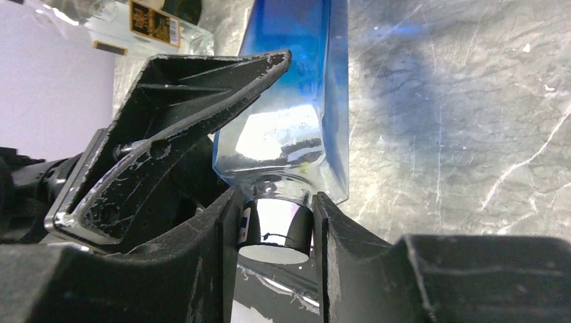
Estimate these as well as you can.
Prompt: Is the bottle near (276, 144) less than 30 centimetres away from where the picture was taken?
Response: yes

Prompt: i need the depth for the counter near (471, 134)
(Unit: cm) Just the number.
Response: 25

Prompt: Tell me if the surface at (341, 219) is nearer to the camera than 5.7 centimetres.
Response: no

